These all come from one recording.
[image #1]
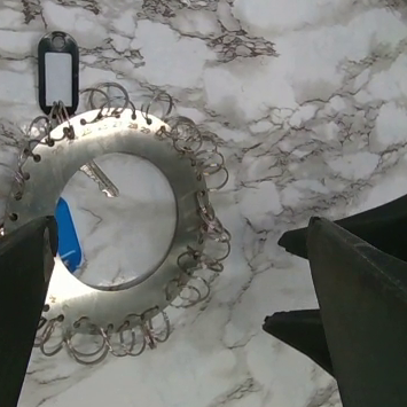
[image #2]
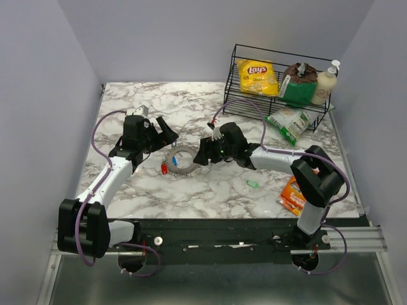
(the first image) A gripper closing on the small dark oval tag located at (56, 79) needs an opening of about 2 cm.
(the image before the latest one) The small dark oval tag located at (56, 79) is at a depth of 25 cm.
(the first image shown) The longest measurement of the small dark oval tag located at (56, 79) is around 4 cm.
